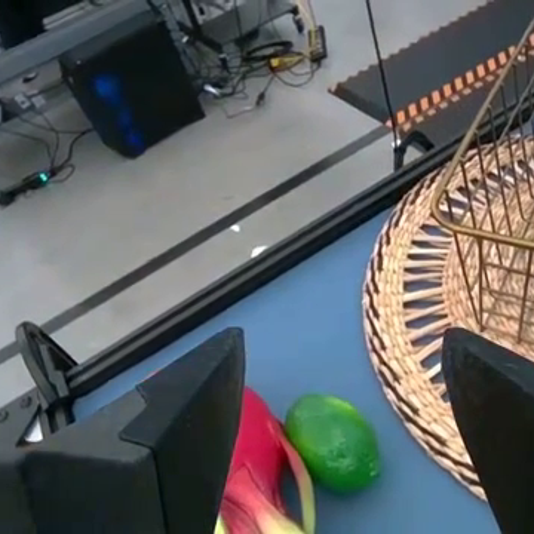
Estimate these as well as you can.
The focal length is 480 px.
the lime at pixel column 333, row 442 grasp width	1.7 inches
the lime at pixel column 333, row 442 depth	11.4 inches
